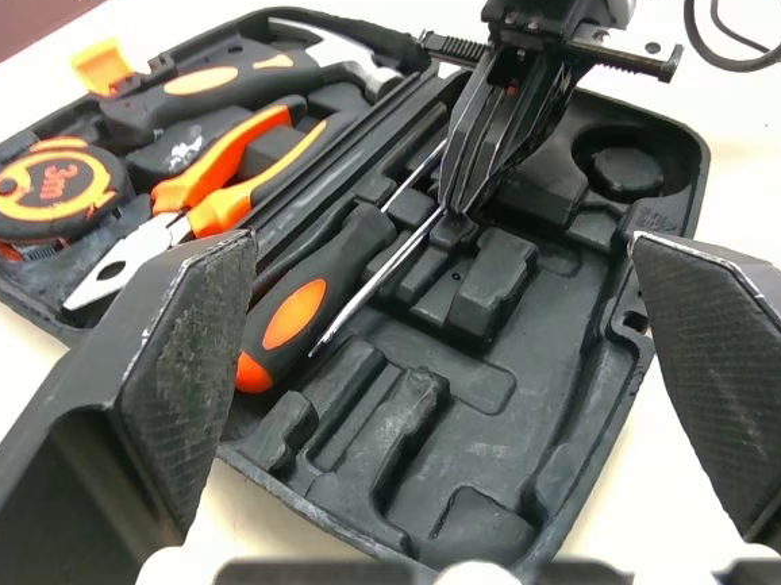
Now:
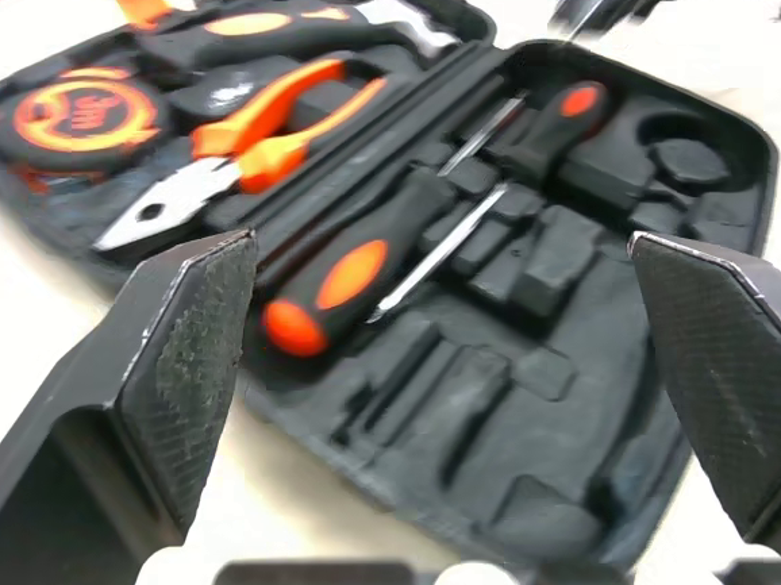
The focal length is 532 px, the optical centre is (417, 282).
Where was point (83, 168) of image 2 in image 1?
[51, 234]
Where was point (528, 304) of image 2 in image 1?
[464, 325]
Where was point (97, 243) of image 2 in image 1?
[66, 303]
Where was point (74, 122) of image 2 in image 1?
[43, 192]
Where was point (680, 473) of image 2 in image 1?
[596, 477]
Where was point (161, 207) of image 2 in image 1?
[122, 264]
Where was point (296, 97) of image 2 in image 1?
[247, 146]
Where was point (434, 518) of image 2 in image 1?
[366, 535]
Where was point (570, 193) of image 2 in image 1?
[506, 214]
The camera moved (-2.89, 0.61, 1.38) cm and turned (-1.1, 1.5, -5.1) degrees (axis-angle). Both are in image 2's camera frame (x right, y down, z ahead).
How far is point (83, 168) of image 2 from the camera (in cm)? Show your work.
Match in image 1: (51, 234)
Lens distortion: small
Corrected for the turn = (51, 234) rotated by (1.1, -1.5, 5.1) degrees = (35, 189)
Shift in x = 35 − 83 = -48 px
Pixels from centre = 35 − 417 = -382 px
Depth = (focal length × move right − pixels from centre × move ahead) / shift = (532 × (-2.89) − (-382) × 1.38) / (-48) = (-1537.48 − (-527.16)) / (-48) = -1010.32 / (-48) = 21.0 cm
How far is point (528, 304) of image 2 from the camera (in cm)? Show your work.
Match in image 1: (464, 325)
Lens distortion: small
Corrected for the turn = (464, 325) rotated by (1.1, -1.5, 5.1) degrees = (446, 318)
Shift in x = 446 − 528 = -82 px
Pixels from centre = 446 − 417 = 29 px
Depth = (focal length × move right − pixels from centre × move ahead) / shift = (532 × (-2.89) − 29 × 1.38) / (-82) = (-1537.48 − 40.02) / (-82) = -1577.5 / (-82) = 19.2 cm
